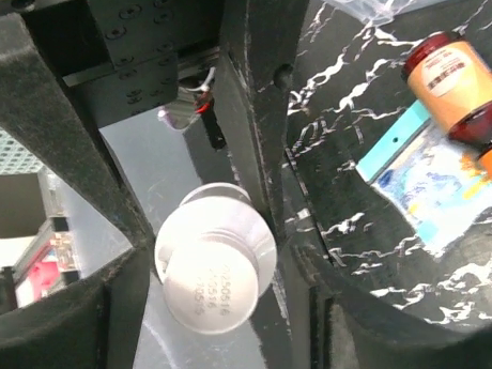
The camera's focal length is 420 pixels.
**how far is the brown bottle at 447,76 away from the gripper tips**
Roughly 205 millimetres.

